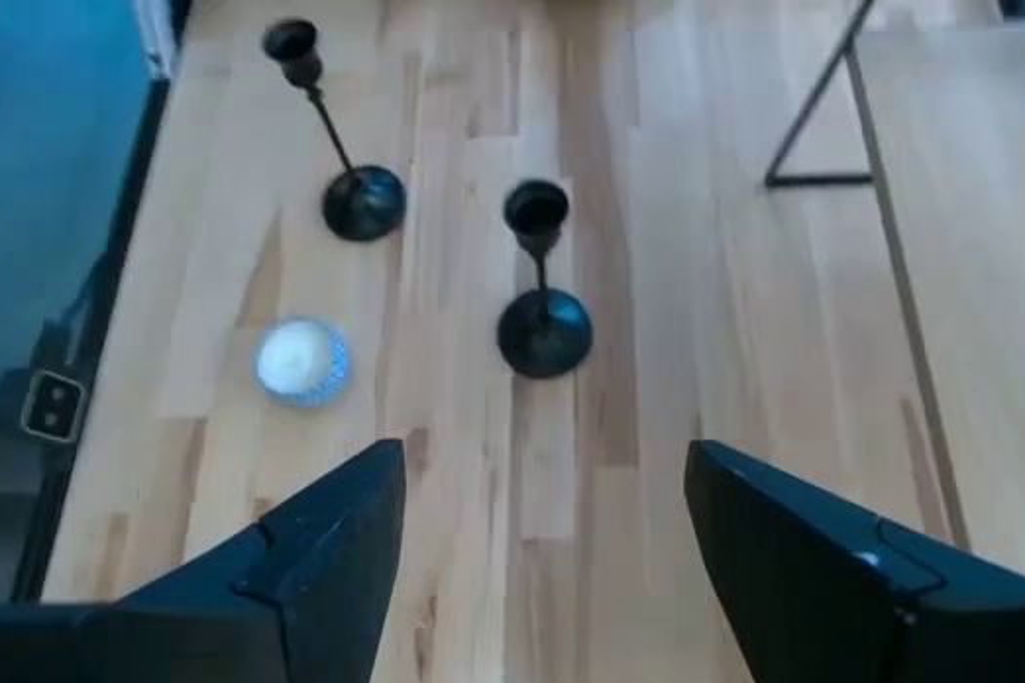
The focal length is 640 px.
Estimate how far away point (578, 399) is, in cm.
45.1
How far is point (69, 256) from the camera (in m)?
0.513
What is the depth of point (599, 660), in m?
0.395
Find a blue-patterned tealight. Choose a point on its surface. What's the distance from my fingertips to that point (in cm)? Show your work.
Where the fingertips would meet: pixel (559, 465), depth ≈ 10.9 cm
Blue-patterned tealight: pixel (303, 354), depth ≈ 44.5 cm
Ahead = object depth - fingertip depth = 44.5 - 10.9 = 33.6 cm
Right of the fingertips ≈ -14.6 cm
Down from the fingertips ≈ -2.0 cm
Total distance = √(ahead² + right² + down²) = √(33.6² + (-14.6)² + (-2.0)²) = 36.7 cm
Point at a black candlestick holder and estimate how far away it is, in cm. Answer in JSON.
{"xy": [364, 197], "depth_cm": 49.4}
